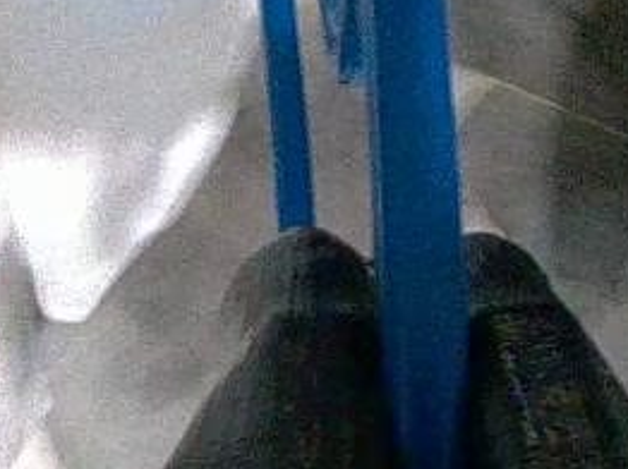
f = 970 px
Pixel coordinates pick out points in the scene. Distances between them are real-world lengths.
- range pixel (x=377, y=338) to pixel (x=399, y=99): 1.9 centimeters
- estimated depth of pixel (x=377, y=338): 7.4 centimeters
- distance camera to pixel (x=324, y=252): 8.6 centimeters
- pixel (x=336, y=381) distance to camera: 6.9 centimeters
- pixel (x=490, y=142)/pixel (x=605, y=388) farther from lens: pixel (x=490, y=142)
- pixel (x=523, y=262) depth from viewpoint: 8.3 centimeters
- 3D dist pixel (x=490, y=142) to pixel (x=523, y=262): 80.2 centimeters
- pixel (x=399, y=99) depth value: 7.7 centimeters
